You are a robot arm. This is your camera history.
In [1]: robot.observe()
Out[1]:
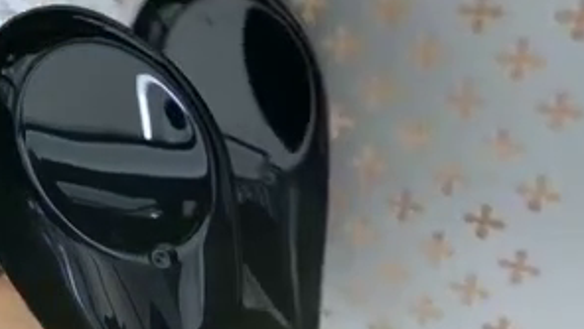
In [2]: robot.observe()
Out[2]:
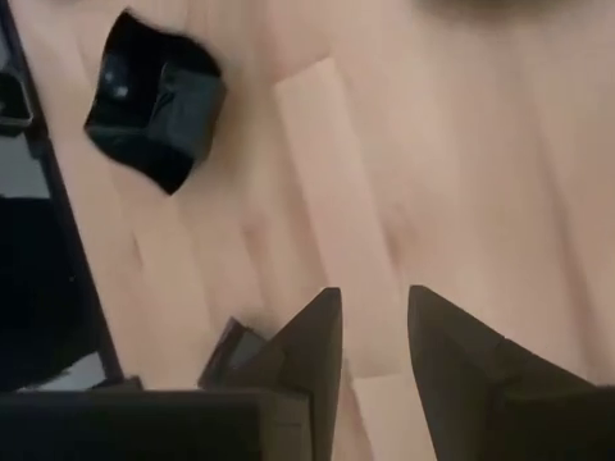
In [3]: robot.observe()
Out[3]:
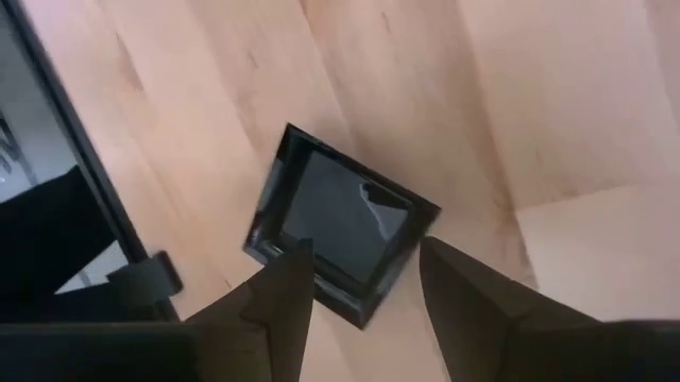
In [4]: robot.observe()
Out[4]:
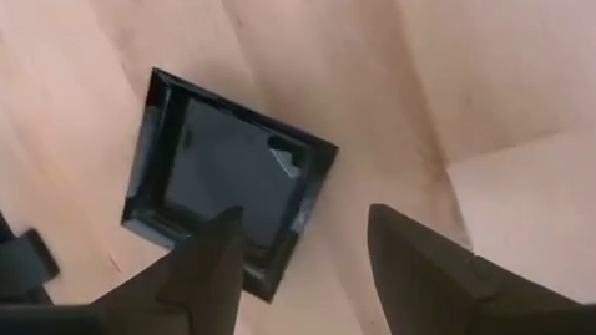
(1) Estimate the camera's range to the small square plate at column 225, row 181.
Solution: about 14.4 cm
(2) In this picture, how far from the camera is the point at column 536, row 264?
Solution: about 13.6 cm
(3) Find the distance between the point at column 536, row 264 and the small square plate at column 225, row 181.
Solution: about 10.7 cm
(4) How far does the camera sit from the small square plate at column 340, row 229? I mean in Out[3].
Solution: about 14.0 cm
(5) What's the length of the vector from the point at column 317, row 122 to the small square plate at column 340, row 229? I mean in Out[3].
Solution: about 4.5 cm
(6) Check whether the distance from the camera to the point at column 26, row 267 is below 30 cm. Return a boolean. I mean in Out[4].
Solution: true
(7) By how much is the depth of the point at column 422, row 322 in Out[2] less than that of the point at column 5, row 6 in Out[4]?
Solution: 6.1 cm
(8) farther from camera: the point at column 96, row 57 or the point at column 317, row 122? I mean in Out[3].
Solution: the point at column 96, row 57
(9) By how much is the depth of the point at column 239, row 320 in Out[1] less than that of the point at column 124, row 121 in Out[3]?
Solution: 8.4 cm
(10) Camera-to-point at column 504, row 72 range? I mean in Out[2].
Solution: about 20.3 cm
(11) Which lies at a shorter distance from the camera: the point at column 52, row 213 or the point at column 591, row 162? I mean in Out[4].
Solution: the point at column 591, row 162
